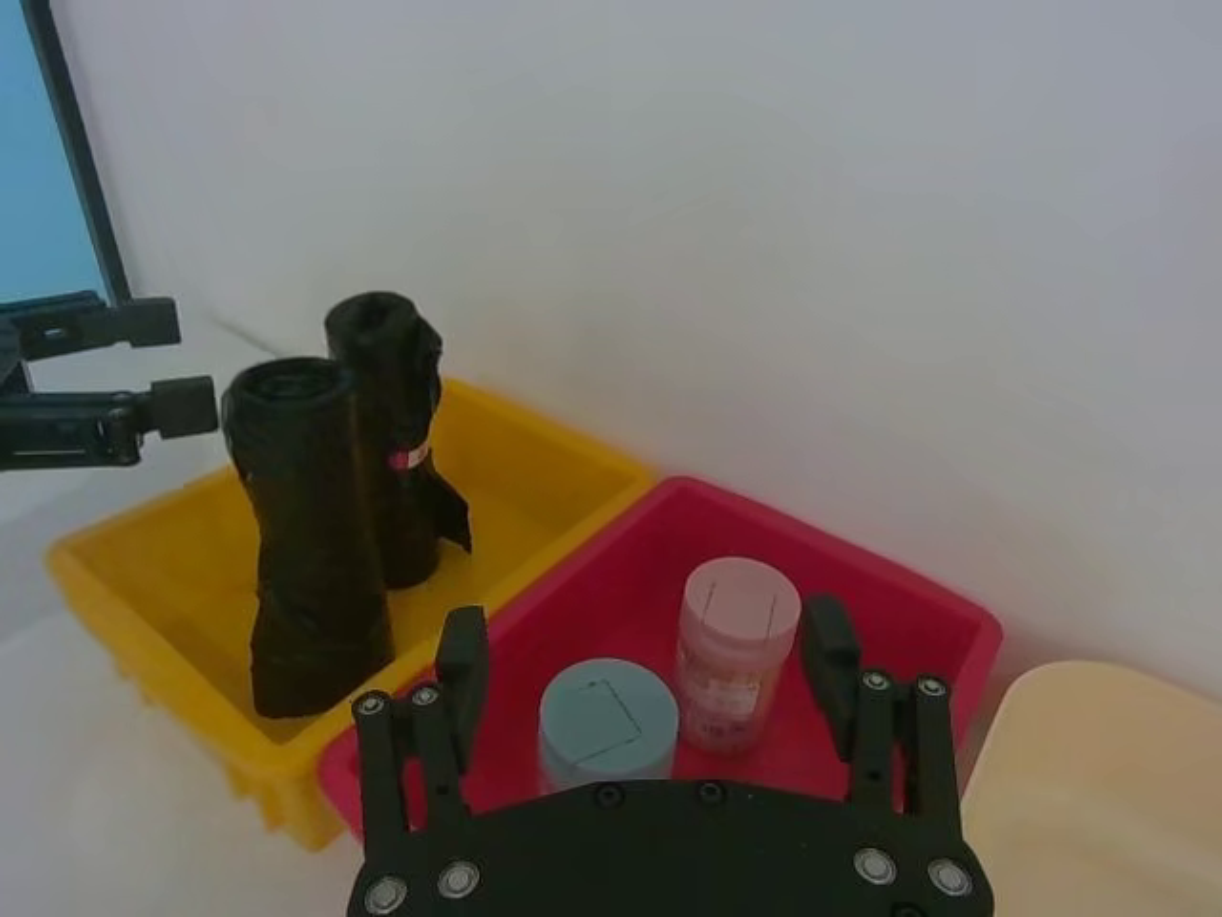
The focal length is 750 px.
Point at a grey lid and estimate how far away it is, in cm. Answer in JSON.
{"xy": [608, 715], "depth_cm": 26.2}
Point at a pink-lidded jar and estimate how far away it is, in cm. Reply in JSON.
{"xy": [739, 602], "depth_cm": 31.6}
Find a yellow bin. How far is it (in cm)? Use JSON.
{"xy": [159, 577], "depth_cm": 37.5}
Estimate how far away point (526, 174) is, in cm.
41.5
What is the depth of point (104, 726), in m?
0.337
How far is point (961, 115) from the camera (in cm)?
27.9
